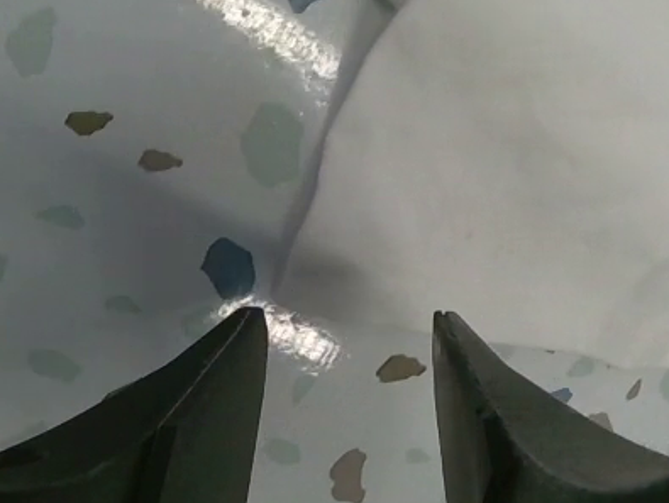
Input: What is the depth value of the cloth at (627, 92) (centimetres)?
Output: 17.8 centimetres
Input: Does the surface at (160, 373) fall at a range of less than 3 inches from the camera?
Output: no
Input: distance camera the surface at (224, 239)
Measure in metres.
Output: 0.158 metres
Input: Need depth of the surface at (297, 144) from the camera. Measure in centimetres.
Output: 15.6 centimetres
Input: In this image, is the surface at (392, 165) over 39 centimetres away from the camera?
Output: no
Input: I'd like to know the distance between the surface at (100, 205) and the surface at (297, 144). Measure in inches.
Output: 1.8 inches
